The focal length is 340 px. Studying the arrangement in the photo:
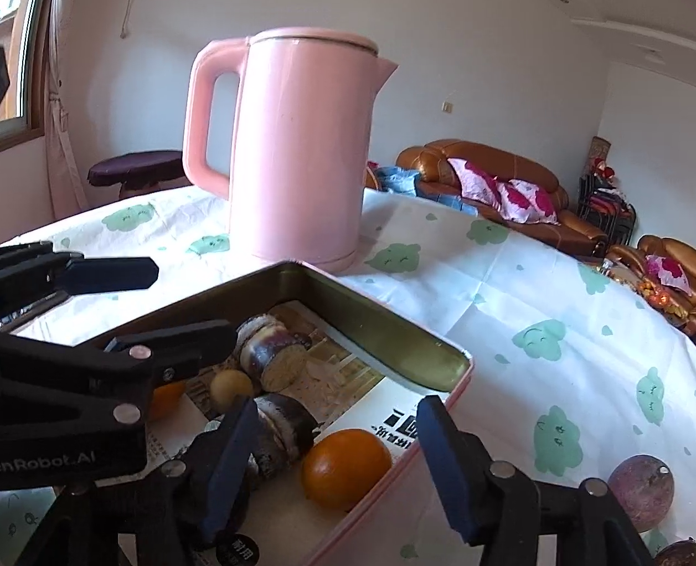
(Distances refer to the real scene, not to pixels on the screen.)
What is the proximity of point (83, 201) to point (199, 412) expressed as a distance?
230.0 centimetres

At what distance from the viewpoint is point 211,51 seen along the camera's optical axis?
0.252 m

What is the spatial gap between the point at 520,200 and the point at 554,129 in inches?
61.26

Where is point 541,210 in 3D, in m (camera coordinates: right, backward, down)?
(1.658, -2.537, -0.650)

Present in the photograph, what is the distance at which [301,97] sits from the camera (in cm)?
24.9

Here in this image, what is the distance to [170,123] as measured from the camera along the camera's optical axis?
6.126ft

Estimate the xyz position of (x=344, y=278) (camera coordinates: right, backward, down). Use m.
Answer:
(-0.004, -0.329, -0.005)

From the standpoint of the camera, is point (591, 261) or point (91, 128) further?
point (591, 261)

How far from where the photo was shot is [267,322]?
0.191 meters

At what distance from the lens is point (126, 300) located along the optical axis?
0.244 metres

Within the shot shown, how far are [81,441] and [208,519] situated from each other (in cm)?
3.5

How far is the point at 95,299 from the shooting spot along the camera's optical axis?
236 mm

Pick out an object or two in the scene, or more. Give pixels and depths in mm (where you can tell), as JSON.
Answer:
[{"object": "tall pink kettle", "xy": [300, 153], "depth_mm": 273}, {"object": "orange", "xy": [346, 467], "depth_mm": 120}, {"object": "purple passion fruit", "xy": [641, 490]}]

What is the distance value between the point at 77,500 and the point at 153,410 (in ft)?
0.349

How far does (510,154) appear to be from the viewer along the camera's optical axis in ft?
9.046

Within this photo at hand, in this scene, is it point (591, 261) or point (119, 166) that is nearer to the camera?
point (119, 166)

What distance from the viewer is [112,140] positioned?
68.28 inches

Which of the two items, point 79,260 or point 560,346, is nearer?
point 79,260
